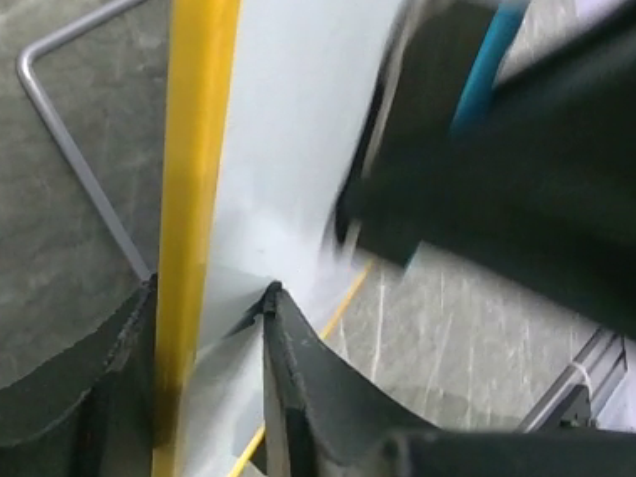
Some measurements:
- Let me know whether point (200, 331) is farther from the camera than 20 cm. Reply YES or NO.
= NO
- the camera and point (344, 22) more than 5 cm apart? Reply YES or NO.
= YES
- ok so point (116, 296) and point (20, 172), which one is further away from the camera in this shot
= point (116, 296)
